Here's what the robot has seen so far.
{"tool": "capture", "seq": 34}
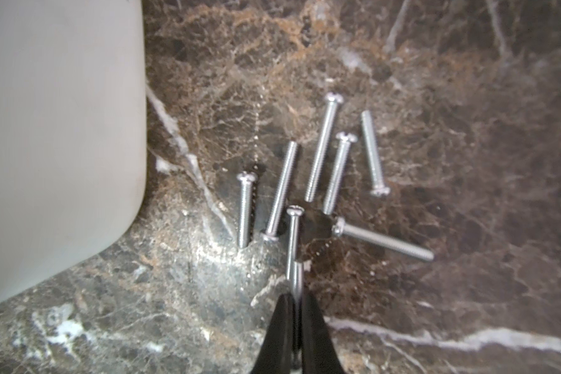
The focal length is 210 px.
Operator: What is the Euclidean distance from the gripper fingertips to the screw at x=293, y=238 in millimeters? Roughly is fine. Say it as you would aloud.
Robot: Twenty-eight millimetres.
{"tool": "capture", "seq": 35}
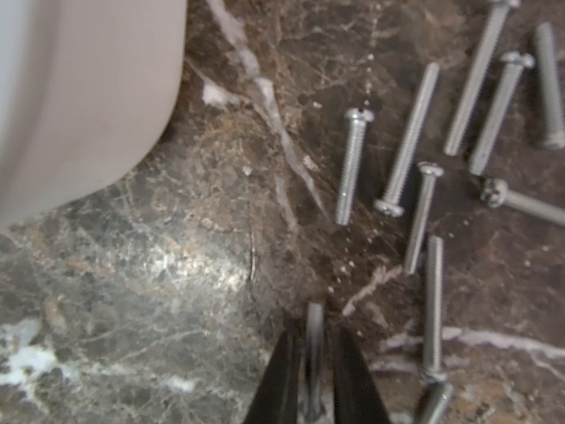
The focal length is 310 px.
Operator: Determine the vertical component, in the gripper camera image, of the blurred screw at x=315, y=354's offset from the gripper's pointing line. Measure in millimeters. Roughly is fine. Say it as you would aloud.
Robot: Down nine millimetres.
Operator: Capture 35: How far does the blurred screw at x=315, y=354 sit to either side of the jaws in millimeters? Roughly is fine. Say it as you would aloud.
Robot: Right one millimetre.
